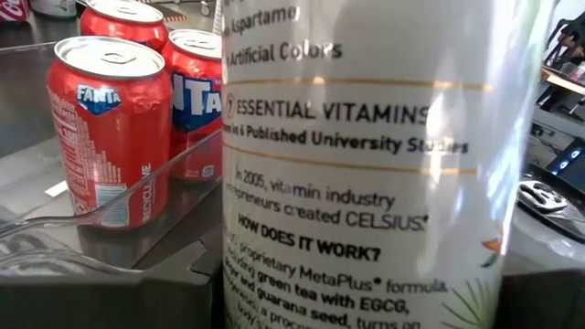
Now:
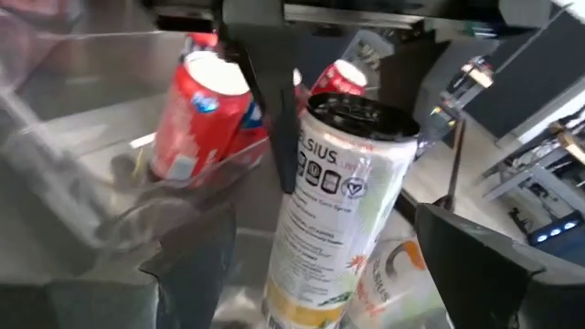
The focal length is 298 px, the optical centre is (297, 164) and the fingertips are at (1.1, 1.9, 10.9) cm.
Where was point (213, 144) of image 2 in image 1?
[141, 159]
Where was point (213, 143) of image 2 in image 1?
[140, 156]
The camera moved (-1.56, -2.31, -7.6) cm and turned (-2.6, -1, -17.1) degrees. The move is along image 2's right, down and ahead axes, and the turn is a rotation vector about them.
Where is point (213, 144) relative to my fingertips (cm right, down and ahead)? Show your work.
Same point in image 1: (141, 159)
Lens distortion: small
Without the rotation = (141, 159) rotated by (2.6, 1, 17.1) degrees = (157, 101)
Shift in x = 157 - 213 = -56 px
Pixels from centre = 157 - 297 = -140 px
Depth = (focal length * move right - pixels from centre * move ahead) / shift = (298 * (-1.56) - (-140) * (-7.6)) / (-56) = (-464.88 - 1064) / (-56) = -1528.88 / (-56) = 27.3 cm
Right of the camera = (x - centre x) * depth / focal length = (213 - 297) * 27.3 / 298 = -7.7 cm
Down from the camera = (y - centre y) * depth / focal length = (144 - 164) * 27.3 / 298 = -1.8 cm
Offset = (right, down, depth) - fingertips = (-7.7, -1.8, 27.3) - (1.1, 1.9, 10.9) = (-8.8, -3.7, 16.4) cm
Between the fingers? no
